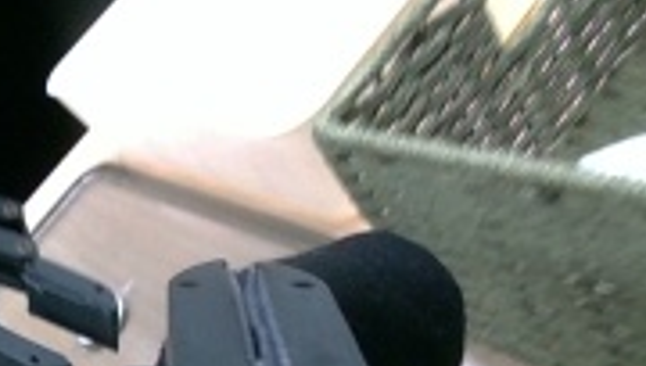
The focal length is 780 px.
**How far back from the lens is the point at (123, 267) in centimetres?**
49.0 cm

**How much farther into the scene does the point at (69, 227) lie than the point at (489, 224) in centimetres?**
31.0 cm

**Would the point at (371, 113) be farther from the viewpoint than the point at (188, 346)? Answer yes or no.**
Yes

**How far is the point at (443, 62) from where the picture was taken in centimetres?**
30.8 cm

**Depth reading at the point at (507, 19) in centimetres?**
34.5 cm

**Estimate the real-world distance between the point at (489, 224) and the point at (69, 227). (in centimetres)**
39.0 cm

